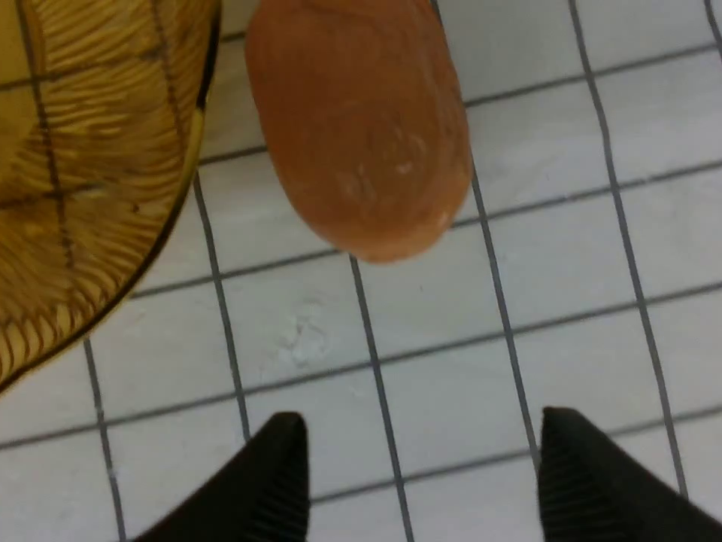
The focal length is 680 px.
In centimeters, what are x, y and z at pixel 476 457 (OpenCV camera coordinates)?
(4.1, 6.6, 23.7)

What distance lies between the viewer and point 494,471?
0.777 ft

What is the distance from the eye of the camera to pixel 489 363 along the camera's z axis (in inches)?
9.44

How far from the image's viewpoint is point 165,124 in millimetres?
246

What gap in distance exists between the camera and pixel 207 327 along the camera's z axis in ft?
0.804

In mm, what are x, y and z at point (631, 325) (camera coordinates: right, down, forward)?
(96, 19, 238)

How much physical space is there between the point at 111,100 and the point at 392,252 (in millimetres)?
120

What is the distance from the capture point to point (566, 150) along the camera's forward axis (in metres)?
0.243

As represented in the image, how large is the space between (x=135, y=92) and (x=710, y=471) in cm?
24.4

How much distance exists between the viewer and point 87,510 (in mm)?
243

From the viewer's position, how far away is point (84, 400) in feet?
0.805

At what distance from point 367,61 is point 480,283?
0.298ft

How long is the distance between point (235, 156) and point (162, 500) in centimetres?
12.4

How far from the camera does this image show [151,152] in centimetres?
24.5

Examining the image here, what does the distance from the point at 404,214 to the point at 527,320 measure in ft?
0.233

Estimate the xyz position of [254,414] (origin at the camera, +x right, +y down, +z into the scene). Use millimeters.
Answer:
(-37, 50, 242)

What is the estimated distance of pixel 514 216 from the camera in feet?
0.796

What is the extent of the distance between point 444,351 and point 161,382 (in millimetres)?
100
